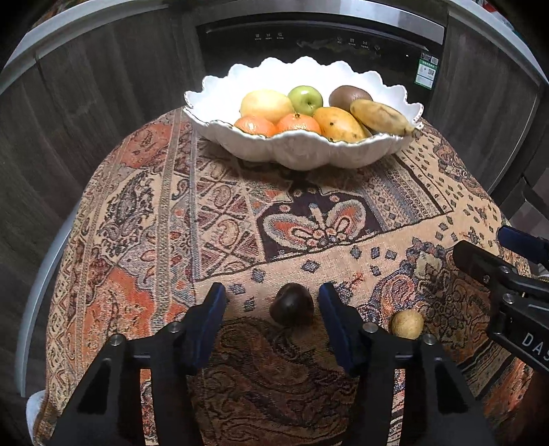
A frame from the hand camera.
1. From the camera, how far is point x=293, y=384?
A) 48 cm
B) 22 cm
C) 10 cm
C)
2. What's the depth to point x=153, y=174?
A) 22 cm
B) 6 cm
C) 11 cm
A)
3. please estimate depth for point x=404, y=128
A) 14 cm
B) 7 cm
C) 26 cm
A)
